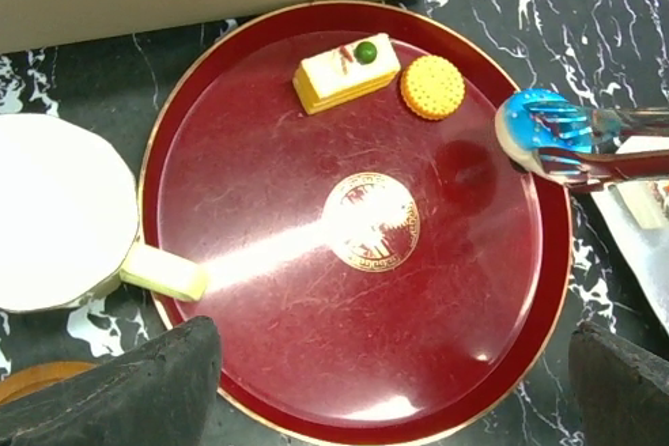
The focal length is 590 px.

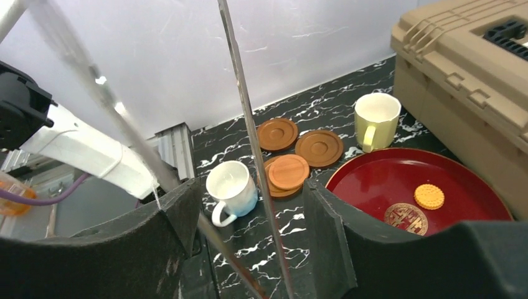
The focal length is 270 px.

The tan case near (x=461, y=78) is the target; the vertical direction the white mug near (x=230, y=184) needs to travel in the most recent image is up.
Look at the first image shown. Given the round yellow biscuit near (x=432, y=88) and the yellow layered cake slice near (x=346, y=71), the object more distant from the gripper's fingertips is the round yellow biscuit.
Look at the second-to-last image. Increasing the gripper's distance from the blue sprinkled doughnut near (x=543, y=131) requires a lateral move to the left.
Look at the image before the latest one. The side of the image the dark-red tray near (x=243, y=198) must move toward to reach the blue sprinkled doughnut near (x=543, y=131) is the right.
